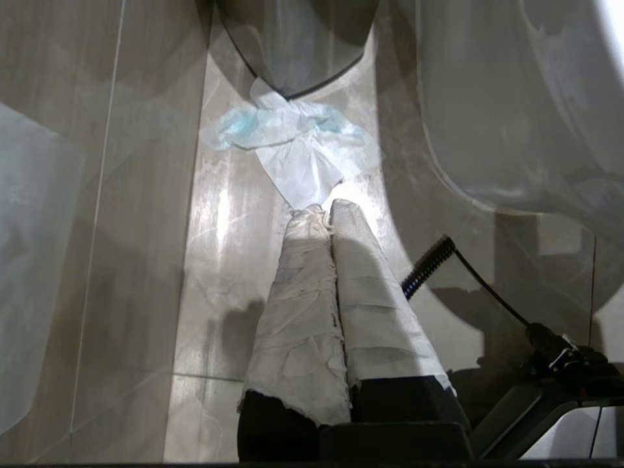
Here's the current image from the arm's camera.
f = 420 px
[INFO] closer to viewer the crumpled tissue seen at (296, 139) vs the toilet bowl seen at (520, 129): The toilet bowl.
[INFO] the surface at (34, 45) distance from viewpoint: 269 mm.
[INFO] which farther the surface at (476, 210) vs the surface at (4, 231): The surface at (476, 210).
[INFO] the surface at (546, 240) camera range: 668 mm.
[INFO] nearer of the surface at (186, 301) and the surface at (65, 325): The surface at (65, 325).
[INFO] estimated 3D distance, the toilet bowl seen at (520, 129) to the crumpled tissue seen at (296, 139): 317 mm.
